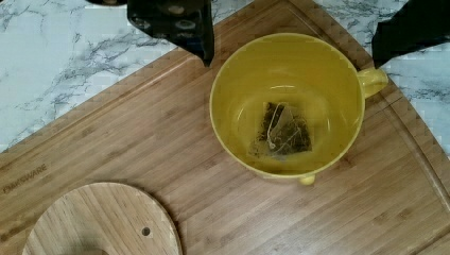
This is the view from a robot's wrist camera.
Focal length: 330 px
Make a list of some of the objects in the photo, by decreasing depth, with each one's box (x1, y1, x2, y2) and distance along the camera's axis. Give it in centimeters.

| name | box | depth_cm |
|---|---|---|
| wooden cutting board | [0, 0, 450, 255] | 32.6 |
| tea bag | [248, 103, 312, 160] | 29.4 |
| round wooden lid | [22, 183, 183, 255] | 28.2 |
| yellow cup | [210, 33, 388, 185] | 27.9 |

